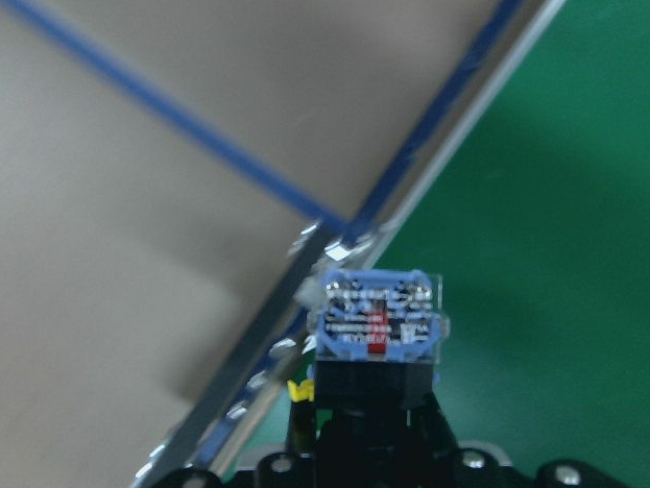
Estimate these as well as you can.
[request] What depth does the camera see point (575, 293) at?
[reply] About 235 millimeters
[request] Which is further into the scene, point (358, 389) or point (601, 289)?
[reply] Point (601, 289)
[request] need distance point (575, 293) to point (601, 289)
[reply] About 13 millimeters
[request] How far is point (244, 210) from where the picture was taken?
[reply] About 251 millimeters
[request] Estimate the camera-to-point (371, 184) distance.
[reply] About 253 millimeters
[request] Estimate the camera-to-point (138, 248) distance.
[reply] About 249 millimeters
